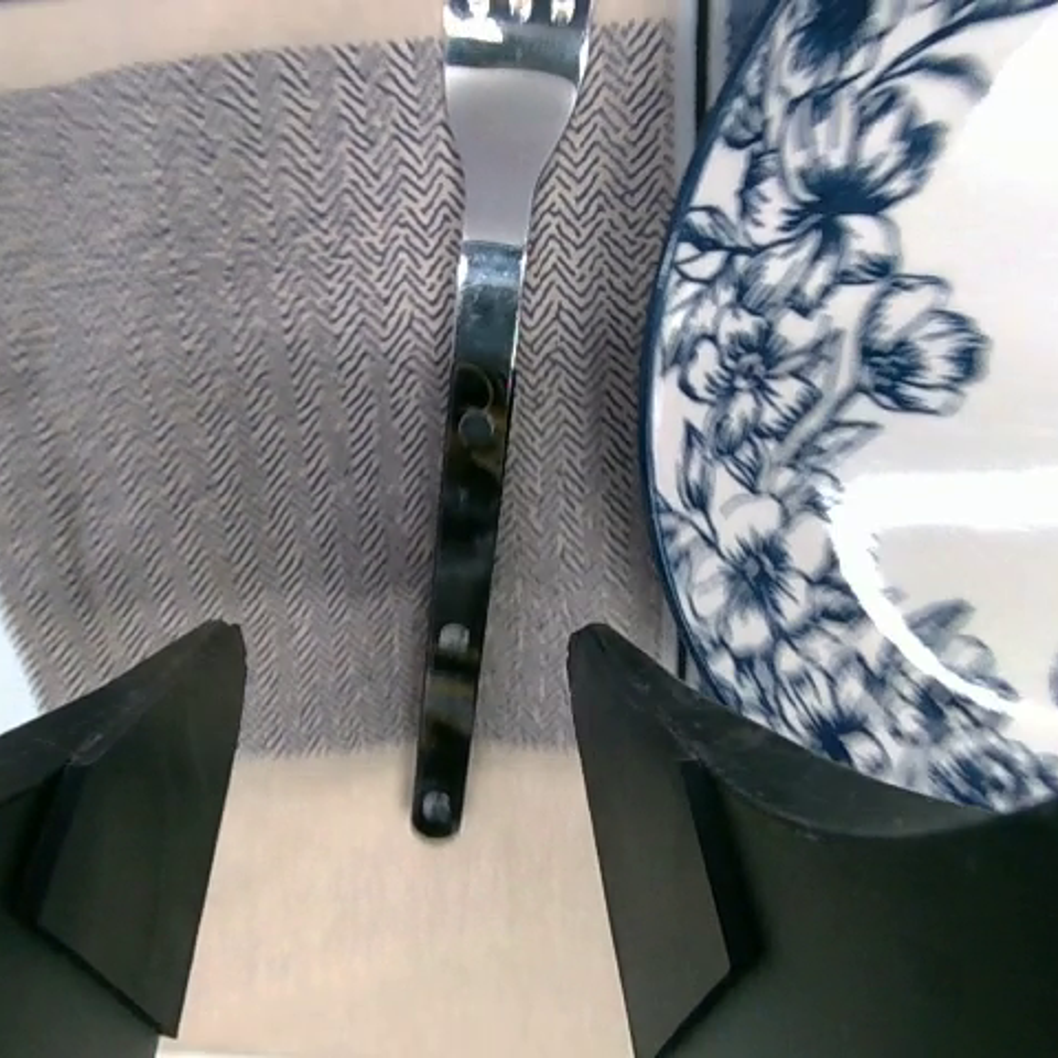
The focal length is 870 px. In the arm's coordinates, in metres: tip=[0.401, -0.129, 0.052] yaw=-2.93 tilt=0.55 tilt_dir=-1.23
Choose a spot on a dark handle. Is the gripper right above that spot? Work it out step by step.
Dark handle: at (466, 510)
Going straight down, the gripper lands at: (423, 571)
Gap right in the picture ≈ 0.008 m
Gap up in the picture ≈ 0.015 m
Picture right, in the arm's axes = (cos(yaw), sin(yaw)) = (cos(-2.93), sin(-2.93)) = (-0.978, -0.210)
Picture up, in the arm's axes = (-sin(yaw), cos(yaw)) = (0.210, -0.978)
Move = gap right × picture right + gap up × picture up = 0.008 × (-0.978, -0.210) + 0.015 × (0.210, -0.978) = (-0.005, -0.016) m
New position = tip + move = (0.401, -0.129) + (-0.005, -0.016) = (0.396, -0.145) m
Distance to move = √((-0.005)² + (-0.016)²) = 0.017 m
Lined up (within 0.02 m)? 0.017 < 0.02, so yes
